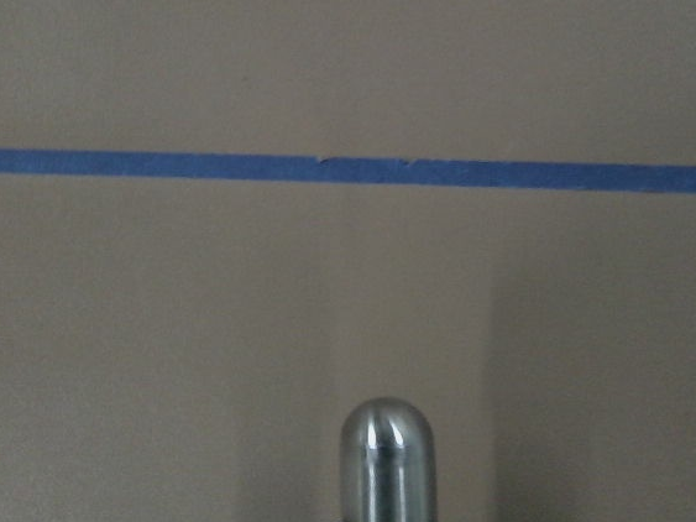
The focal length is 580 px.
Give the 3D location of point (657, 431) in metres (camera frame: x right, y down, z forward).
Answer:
(0.107, 0.059, 0.199)

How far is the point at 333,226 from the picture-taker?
8.57 inches

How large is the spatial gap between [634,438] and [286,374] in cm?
12.4

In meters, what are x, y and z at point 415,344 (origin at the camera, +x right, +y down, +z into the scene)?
(0.025, 0.030, 0.209)

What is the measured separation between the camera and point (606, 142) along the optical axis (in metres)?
0.22

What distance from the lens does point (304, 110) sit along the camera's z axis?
22.7 centimetres

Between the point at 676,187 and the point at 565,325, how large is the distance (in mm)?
67

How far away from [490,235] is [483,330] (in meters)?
0.04

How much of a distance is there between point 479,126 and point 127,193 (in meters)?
0.14

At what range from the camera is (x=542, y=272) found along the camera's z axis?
21.0 centimetres

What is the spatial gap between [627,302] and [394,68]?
0.12 metres

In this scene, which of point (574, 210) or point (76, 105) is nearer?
point (574, 210)

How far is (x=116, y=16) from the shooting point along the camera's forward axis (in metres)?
0.24

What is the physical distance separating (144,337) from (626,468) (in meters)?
0.18

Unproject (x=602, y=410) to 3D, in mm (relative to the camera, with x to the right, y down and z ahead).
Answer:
(89, 52, 201)

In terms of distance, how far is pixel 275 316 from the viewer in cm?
21.4

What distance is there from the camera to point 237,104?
0.23 meters

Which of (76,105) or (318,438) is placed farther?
(76,105)

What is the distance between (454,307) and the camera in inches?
8.27

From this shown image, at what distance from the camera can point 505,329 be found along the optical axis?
208 mm
